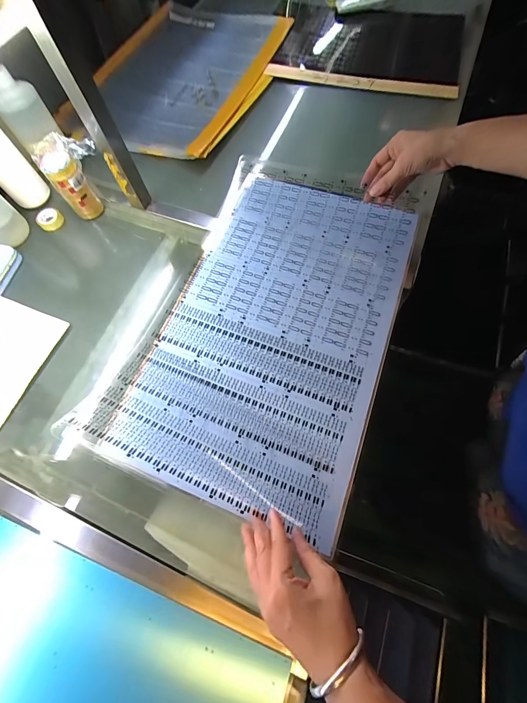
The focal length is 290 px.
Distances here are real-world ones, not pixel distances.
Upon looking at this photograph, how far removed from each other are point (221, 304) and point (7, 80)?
0.504 metres

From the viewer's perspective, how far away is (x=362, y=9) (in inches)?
29.94

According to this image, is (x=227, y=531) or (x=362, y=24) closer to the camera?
(x=227, y=531)

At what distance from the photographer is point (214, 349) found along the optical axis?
0.433 m

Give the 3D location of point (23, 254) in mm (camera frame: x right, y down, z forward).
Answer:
(-437, -177, 527)

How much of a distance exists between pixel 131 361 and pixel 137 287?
0.478ft

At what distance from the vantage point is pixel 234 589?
32.9 cm

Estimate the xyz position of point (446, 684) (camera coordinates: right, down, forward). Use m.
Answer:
(0.538, 0.978, 0.852)

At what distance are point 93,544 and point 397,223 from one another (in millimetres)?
615

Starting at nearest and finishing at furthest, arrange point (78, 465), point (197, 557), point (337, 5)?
point (197, 557) < point (78, 465) < point (337, 5)

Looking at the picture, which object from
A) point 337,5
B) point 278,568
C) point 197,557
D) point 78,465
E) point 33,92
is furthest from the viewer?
point 337,5

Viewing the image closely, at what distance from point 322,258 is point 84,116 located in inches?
15.98

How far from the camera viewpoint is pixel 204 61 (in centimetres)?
73.0

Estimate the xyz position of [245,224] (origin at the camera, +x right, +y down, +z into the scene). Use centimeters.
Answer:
(-3.1, -22.7, 51.8)

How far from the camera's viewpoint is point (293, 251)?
0.490m

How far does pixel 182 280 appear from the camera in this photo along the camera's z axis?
1.576 ft

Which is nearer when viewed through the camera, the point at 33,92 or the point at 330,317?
the point at 330,317

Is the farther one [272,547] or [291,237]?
[291,237]

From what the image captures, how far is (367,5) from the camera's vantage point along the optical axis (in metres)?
0.752

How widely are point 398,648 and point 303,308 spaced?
77.7 cm

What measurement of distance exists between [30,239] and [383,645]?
1090mm

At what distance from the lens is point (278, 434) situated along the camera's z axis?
0.383 meters

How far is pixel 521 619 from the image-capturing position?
699mm
